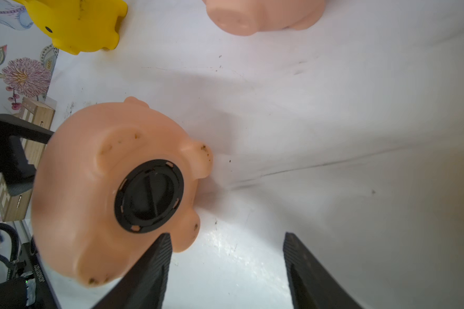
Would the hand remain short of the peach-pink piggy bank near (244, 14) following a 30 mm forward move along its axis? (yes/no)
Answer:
Yes
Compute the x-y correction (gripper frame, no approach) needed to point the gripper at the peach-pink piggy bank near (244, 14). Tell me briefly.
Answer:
Just 10 mm right and 105 mm up.
